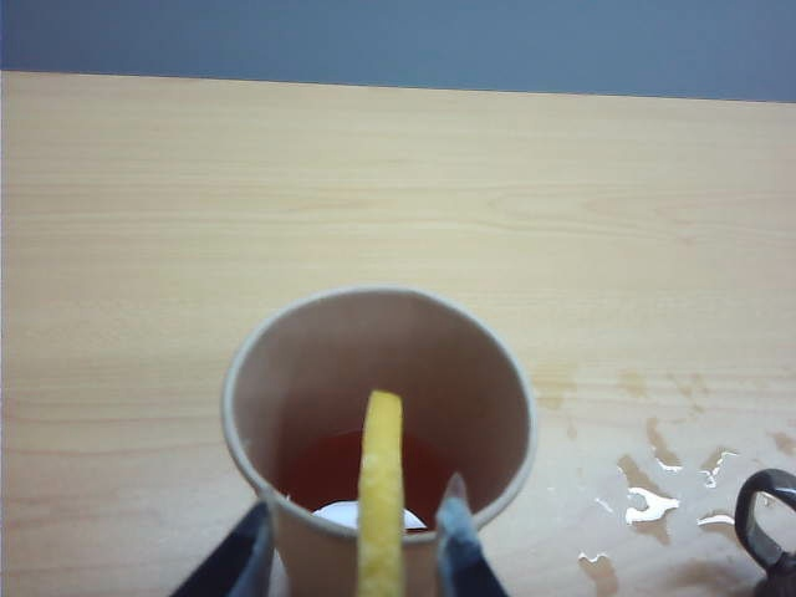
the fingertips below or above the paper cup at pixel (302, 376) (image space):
Below.
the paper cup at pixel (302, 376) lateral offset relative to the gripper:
2.3 centimetres left.
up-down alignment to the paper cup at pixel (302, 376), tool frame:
2.1 centimetres down.
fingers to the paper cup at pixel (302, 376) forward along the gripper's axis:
7.0 centimetres.
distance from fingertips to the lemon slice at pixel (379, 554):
1.5 centimetres.
